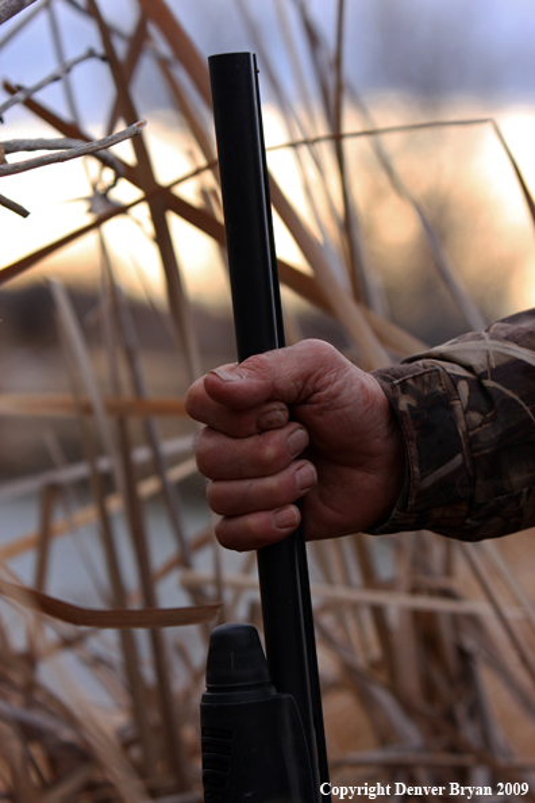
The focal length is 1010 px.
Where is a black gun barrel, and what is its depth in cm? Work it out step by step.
Pixel: (258, 339)
Edges: (231, 53), (318, 799)
Apparent size = sqrt((318 - 231)^2 + (799 - 53)^2) = 751 px
True size ≈ 38.3 cm
Depth = focal length * true size / apparent size = 1010 * 38.3 / 751 = 51.5 cm
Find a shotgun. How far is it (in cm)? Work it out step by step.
Pixel: (239, 669)
Edges: (239, 53), (272, 799)
Apparent size = sqrt((272 - 239)^2 + (799 - 53)^2) = 747 px
True size ≈ 37.7 cm
Depth = focal length * true size / apparent size = 1010 * 37.7 / 747 = 51.0 cm
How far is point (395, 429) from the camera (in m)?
0.70
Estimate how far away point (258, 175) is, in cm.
51.3
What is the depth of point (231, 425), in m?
0.59
